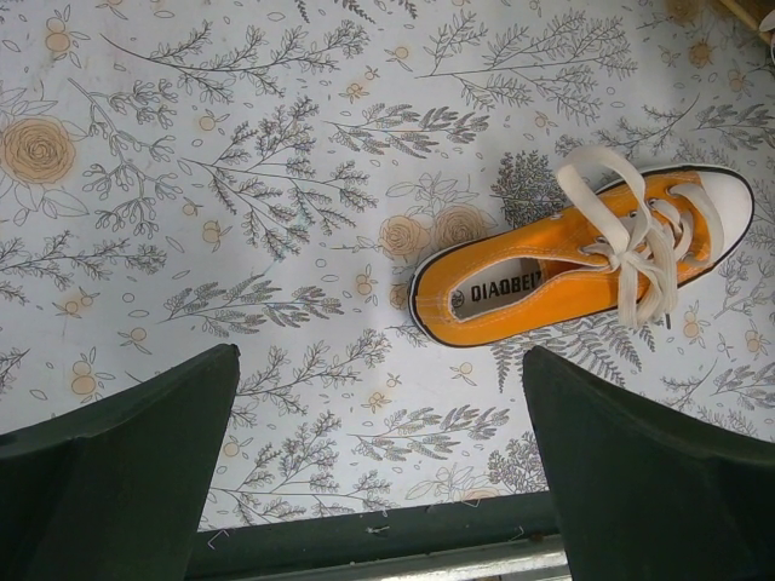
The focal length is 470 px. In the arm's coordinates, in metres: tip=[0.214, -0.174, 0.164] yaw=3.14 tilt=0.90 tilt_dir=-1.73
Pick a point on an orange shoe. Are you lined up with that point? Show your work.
Orange shoe: pixel (636, 241)
Where the gripper would land if it went straight down: (336, 329)
Gap right in the picture ≈ 0.149 m
Gap up in the picture ≈ 0.049 m
Picture right, in the arm's axes = (cos(yaw), sin(yaw)) = (cos(3.14), sin(3.14)) = (-1.000, 0.002)
Picture up, in the arm's axes = (-sin(yaw), cos(yaw)) = (-0.002, -1.000)
Move = gap right × picture right + gap up × picture up = 0.149 × (-1.000, 0.002) + 0.049 × (-0.002, -1.000) = (-0.149, -0.049) m
New position = tip + move = (0.214, -0.174) + (-0.149, -0.049) = (0.065, -0.223) m
Distance to move = √((-0.149)² + (-0.049)²) = 0.157 m
Lined up (within 0.02 m)? 0.157 ≥ 0.02, so no
